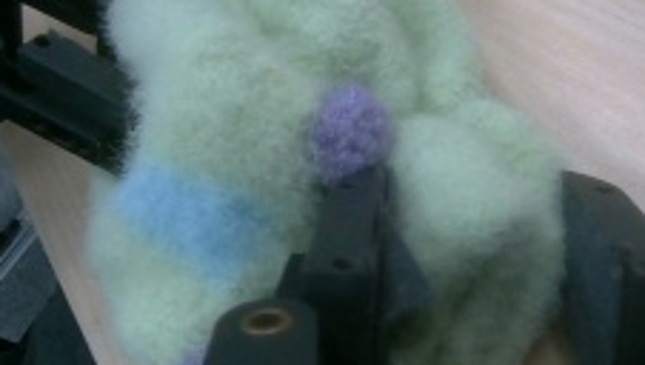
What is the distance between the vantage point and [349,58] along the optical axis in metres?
0.10

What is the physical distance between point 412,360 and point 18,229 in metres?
1.39

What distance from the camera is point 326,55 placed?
0.10m

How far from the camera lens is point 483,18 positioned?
141 mm

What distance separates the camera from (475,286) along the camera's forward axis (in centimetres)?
8.4

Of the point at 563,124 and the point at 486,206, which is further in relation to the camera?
the point at 563,124

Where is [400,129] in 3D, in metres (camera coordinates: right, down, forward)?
(0.012, -0.008, 0.094)

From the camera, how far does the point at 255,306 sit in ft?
0.23

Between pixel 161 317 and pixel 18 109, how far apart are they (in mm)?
50

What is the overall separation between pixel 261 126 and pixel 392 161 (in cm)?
2.0

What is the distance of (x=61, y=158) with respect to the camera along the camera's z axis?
21.7 cm

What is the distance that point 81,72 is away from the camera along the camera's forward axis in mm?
110

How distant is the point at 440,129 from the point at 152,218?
0.04 metres

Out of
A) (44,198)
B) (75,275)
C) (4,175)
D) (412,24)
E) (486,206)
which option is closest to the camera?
(486,206)

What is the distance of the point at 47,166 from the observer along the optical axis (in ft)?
0.72

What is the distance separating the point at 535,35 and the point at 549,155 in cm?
4.5

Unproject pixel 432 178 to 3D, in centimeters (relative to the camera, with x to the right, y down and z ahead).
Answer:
(1.5, -0.1, 8.5)

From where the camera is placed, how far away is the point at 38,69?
109mm

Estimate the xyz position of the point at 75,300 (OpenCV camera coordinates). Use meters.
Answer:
(-0.068, 0.033, 0.184)

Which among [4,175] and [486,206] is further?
[4,175]

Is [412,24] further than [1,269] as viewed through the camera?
No

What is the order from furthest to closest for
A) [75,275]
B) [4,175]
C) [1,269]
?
[4,175] → [1,269] → [75,275]

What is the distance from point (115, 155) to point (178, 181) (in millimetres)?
40
